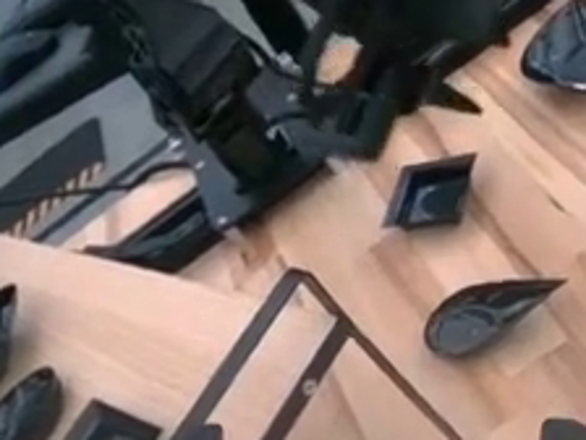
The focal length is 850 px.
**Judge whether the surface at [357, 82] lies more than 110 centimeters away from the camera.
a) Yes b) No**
b

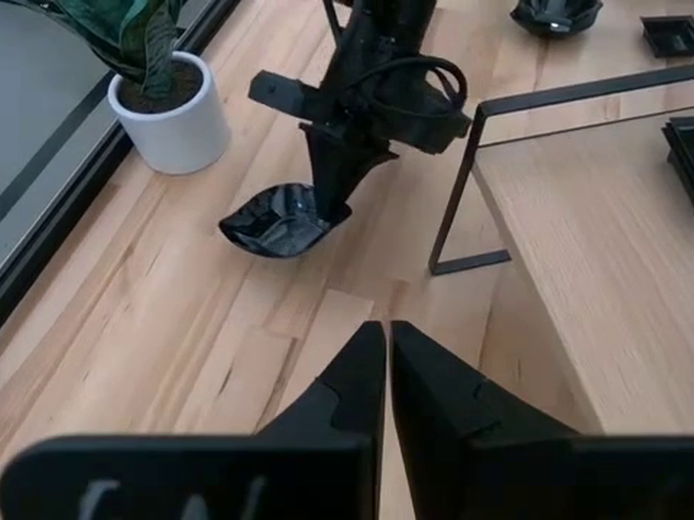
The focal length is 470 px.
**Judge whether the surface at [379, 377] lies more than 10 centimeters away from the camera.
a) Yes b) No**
b

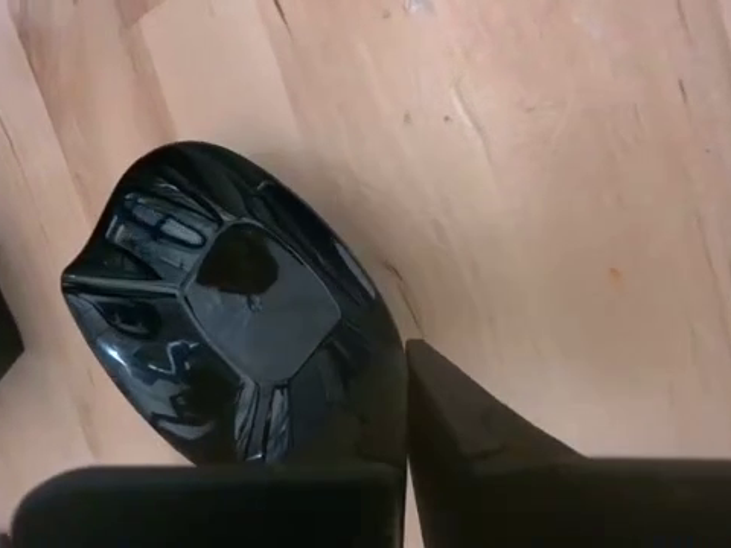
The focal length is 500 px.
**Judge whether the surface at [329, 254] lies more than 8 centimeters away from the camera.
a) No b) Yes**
b

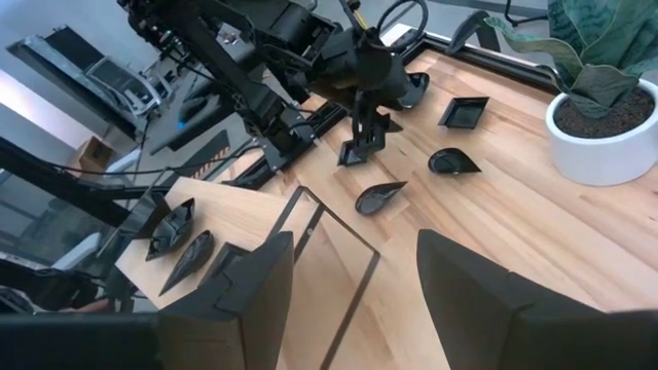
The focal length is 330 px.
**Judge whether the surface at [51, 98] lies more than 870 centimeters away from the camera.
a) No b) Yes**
a

